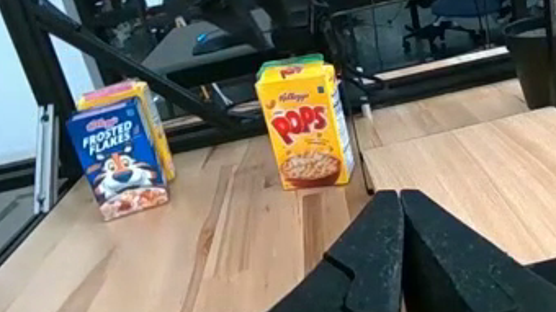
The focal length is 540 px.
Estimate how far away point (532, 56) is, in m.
0.611
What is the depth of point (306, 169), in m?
0.557
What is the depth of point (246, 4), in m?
0.554
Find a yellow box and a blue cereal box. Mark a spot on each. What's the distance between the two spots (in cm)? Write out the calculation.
Yellow box: pixel (298, 93), depth ≈ 52.8 cm
Blue cereal box: pixel (108, 129), depth ≈ 56.7 cm
Gap across the image ≈ 21.0 cm
Depth gap = 56.7 − 52.8 = 3.9 cm
Straight-line distance = √(gap across the image² + depth gap²) = √(21.0² + 3.9²) = 21.4 cm
